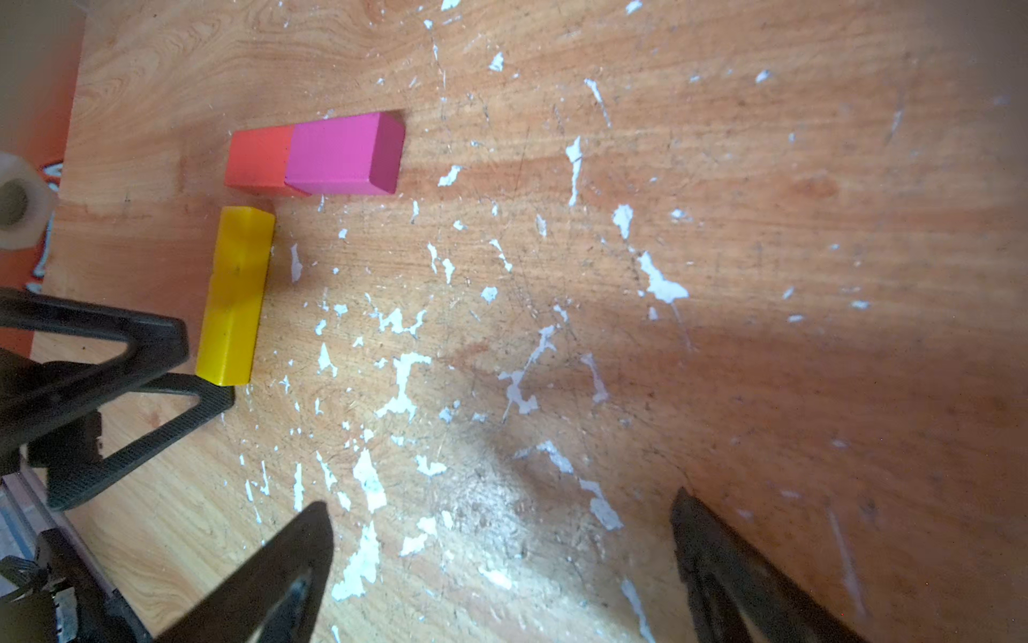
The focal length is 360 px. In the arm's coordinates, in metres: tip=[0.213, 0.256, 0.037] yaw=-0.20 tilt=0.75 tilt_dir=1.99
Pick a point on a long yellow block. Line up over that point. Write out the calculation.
Long yellow block: pixel (233, 291)
Where the gripper would land: (544, 491)
Offset right in the image: about -0.171 m
Offset up in the image: about 0.073 m
Image right, in the arm's axes = (cos(yaw), sin(yaw)) = (cos(-0.20), sin(-0.20)) = (0.980, -0.199)
Image up, in the arm's axes = (-sin(yaw), cos(yaw)) = (0.199, 0.980)
Move = offset right * image right + offset up * image up = -0.171 * (0.980, -0.199) + 0.073 * (0.199, 0.980) = (-0.153, 0.106) m
Target = tip + move = (0.213, 0.256) + (-0.153, 0.106) = (0.060, 0.362) m
Length of the move = sqrt((-0.153)^2 + 0.106^2) = 0.186 m
Already lined up (within 0.02 m)? 0.186 >= 0.02, so no
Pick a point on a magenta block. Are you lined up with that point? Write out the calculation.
Magenta block: pixel (344, 152)
Where the gripper would land: (544, 491)
Offset right in the image: about -0.086 m
Offset up in the image: about 0.124 m
Image right, in the arm's axes = (cos(yaw), sin(yaw)) = (cos(-0.20), sin(-0.20)) = (0.980, -0.199)
Image up, in the arm's axes = (-sin(yaw), cos(yaw)) = (0.199, 0.980)
Move = offset right * image right + offset up * image up = -0.086 * (0.980, -0.199) + 0.124 * (0.199, 0.980) = (-0.060, 0.139) m
Target = tip + move = (0.213, 0.256) + (-0.060, 0.139) = (0.153, 0.395) m
Length of the move = sqrt((-0.060)^2 + 0.139^2) = 0.151 m
Lined up (within 0.02 m)? 0.151 >= 0.02, so no
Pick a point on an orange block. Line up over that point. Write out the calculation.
Orange block: pixel (258, 150)
Where the gripper would land: (544, 491)
Offset right in the image: about -0.156 m
Offset up in the image: about 0.143 m
Image right, in the arm's axes = (cos(yaw), sin(yaw)) = (cos(-0.20), sin(-0.20)) = (0.980, -0.199)
Image up, in the arm's axes = (-sin(yaw), cos(yaw)) = (0.199, 0.980)
Move = offset right * image right + offset up * image up = -0.156 * (0.980, -0.199) + 0.143 * (0.199, 0.980) = (-0.124, 0.171) m
Target = tip + move = (0.213, 0.256) + (-0.124, 0.171) = (0.089, 0.427) m
Length of the move = sqrt((-0.124)^2 + 0.171^2) = 0.211 m
Already lined up (within 0.02 m)? 0.211 >= 0.02, so no
